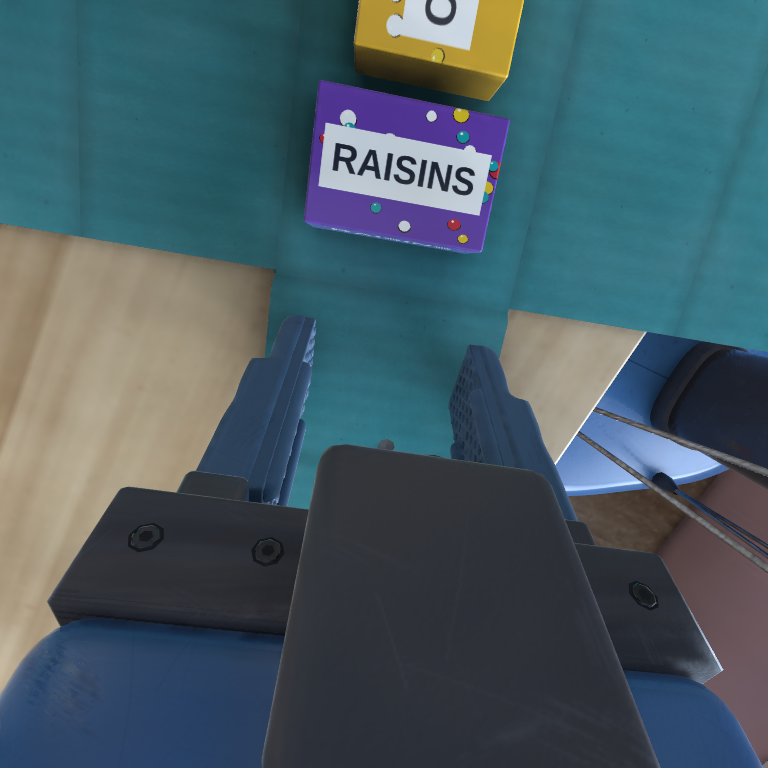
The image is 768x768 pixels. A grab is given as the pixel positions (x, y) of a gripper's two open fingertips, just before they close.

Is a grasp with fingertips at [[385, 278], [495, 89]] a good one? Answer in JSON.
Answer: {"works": false, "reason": "blocked"}

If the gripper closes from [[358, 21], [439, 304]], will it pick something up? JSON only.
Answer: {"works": false, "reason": "blocked"}

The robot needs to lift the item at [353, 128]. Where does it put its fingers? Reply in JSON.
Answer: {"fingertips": [[284, 160], [509, 204]]}

